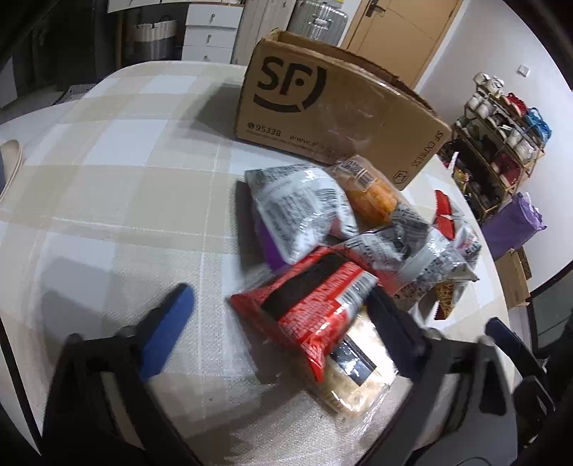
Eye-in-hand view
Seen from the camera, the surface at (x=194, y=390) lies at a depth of 9.6 centimeters.
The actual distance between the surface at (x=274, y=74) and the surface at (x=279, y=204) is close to 11.2 centimeters.
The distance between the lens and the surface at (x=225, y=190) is 18.2 centimeters.
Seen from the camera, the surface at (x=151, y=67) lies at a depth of 30.4 centimeters.
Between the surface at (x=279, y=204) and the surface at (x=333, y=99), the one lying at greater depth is the surface at (x=333, y=99).
